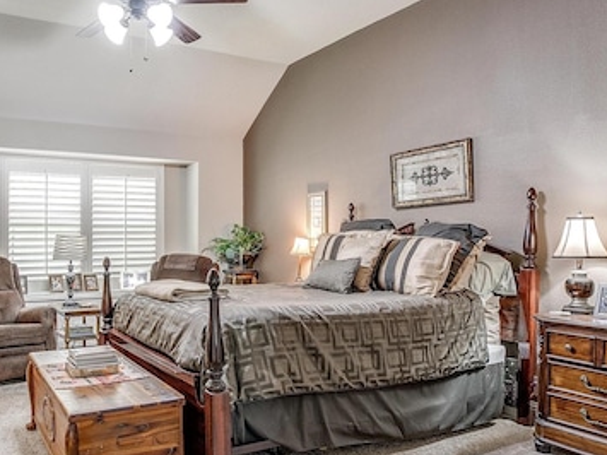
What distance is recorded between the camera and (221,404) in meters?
2.40

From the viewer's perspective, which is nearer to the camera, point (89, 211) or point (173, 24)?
point (173, 24)

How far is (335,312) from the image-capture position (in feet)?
10.0

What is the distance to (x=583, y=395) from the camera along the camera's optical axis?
3.27 metres

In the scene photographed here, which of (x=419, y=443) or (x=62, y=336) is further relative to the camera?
(x=62, y=336)

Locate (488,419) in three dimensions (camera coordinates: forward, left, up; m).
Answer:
(3.84, -1.20, -1.29)

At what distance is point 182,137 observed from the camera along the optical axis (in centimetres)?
666

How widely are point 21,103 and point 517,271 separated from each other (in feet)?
16.0

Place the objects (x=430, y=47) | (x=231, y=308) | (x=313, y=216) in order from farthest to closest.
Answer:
(x=313, y=216) → (x=430, y=47) → (x=231, y=308)

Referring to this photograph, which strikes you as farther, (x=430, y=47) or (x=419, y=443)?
(x=430, y=47)

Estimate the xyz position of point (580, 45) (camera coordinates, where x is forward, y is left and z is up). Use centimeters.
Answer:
(384, -173, 116)

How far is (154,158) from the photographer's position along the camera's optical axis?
6456 millimetres

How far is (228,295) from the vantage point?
356 cm

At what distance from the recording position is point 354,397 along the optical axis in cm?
309

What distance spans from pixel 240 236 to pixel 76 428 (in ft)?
14.7

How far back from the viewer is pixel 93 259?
6.20 metres

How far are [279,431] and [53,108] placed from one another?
443cm

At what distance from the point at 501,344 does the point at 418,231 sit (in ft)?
3.49

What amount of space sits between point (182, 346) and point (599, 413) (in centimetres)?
227

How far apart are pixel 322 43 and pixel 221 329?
401cm

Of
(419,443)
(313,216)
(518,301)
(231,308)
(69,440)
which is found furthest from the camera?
(313,216)

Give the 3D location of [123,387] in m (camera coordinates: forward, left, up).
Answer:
(2.55, 0.89, -0.80)

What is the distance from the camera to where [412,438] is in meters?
3.42
